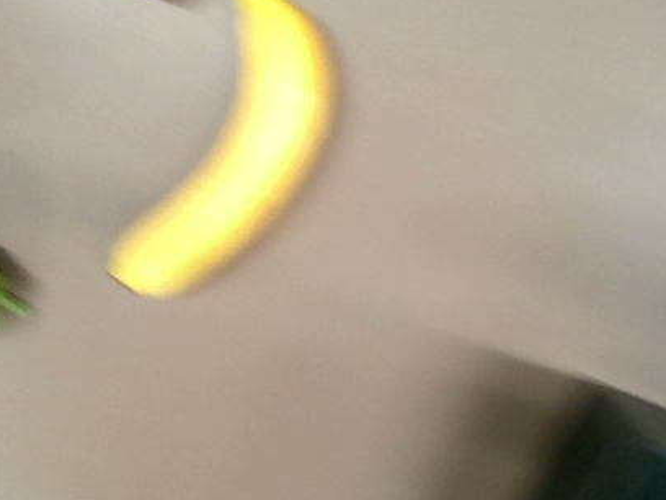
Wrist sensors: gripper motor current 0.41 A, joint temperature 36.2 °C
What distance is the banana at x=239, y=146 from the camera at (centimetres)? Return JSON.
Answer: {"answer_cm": 33.9}
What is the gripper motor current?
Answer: 0.41 A
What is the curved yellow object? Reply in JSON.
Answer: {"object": "banana"}
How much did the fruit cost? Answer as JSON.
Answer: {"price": null, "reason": "can't tell the price from a photo"}
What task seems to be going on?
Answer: The gripper seems to be moving over a surface, perhaps to pick something up, but the blurry view doesn't make the task certain.
